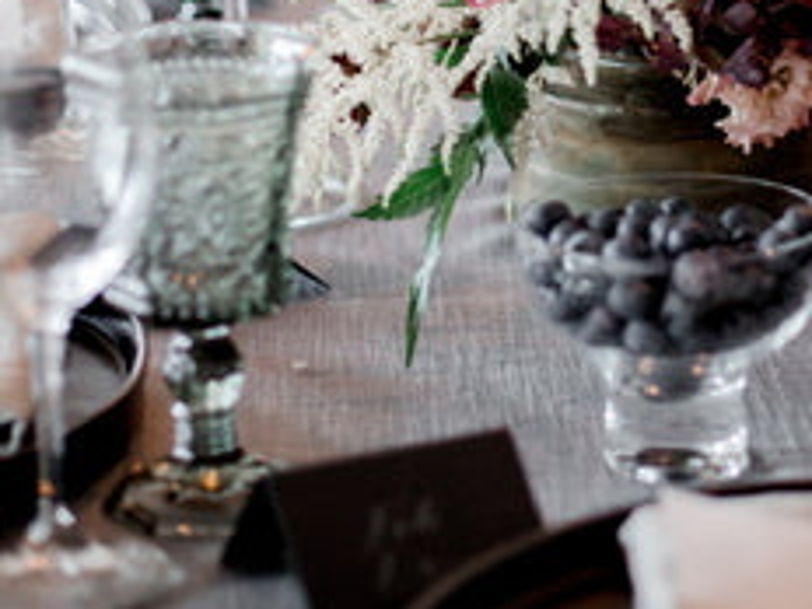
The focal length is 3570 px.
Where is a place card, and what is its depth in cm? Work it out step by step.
Pixel: (383, 526)
Opposite edges: (232, 568), (526, 484)
Apparent size = √((526 - 232)² + (568 - 484)²) = 306 px
Actual size ≈ 9.7 cm
Depth = focal length · actual size / apparent size = 3570 · 9.7 / 306 = 113.2 cm
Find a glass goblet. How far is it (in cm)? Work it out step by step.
Pixel: (211, 250)
Opposite edges: (190, 537), (229, 22)
Apparent size = √((229 - 190)² + (537 - 22)²) = 516 px
Actual size ≈ 16.9 cm
Depth = focal length · actual size / apparent size = 3570 · 16.9 / 516 = 116.9 cm
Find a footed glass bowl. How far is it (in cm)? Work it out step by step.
Pixel: (677, 306)
Opposite edges: (673, 481), (684, 173)
Apparent size = √((684 - 673)² + (481 - 173)²) = 308 px
Actual size ≈ 10.3 cm
Depth = focal length · actual size / apparent size = 3570 · 10.3 / 308 = 119.4 cm
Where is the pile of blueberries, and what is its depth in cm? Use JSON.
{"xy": [673, 271], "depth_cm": 118.6}
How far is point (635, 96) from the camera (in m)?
1.387
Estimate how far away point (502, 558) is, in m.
1.108
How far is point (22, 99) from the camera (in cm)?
116.9
